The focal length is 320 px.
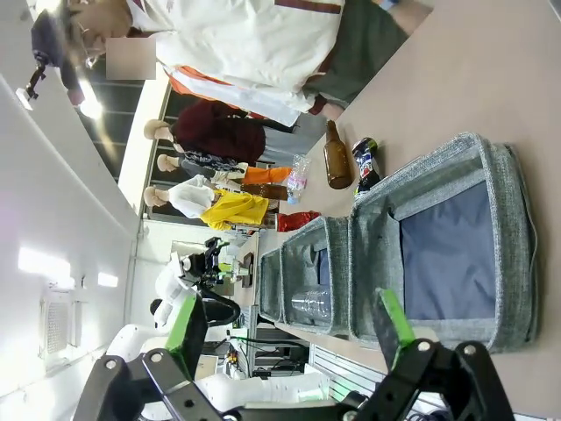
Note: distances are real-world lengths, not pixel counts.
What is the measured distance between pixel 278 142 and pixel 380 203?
1940 millimetres

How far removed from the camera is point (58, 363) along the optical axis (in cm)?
229.4

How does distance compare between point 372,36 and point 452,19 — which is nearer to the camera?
point 452,19

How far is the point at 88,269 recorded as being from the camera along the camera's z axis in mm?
3261

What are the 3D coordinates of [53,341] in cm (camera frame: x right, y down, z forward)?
(-213.0, 116.8, 227.3)

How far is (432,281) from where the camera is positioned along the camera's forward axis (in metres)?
0.405

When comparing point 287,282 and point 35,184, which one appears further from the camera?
point 35,184

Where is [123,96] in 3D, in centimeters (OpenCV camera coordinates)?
(-294.1, -225.3, 512.2)

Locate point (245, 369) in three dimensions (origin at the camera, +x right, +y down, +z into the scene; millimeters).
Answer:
(-266, 1154, 2206)

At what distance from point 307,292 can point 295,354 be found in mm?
2062

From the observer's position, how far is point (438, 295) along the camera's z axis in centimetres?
38.8

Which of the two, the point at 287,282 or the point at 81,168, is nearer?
the point at 287,282

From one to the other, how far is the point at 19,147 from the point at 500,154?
2663mm

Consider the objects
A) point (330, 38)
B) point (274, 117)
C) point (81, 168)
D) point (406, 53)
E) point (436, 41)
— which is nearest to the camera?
point (436, 41)

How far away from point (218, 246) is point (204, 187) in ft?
5.774

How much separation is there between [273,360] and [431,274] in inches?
96.26

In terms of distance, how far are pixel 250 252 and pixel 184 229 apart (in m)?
3.368

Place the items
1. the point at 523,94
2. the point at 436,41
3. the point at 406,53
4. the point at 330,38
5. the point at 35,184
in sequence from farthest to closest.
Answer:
the point at 35,184
the point at 330,38
the point at 406,53
the point at 436,41
the point at 523,94

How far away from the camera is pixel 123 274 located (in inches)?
186.64

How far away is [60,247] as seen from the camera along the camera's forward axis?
100.49 inches

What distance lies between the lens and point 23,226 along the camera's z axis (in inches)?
74.61

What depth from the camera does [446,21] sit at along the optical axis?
396 mm

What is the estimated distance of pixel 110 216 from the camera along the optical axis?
402.3 centimetres
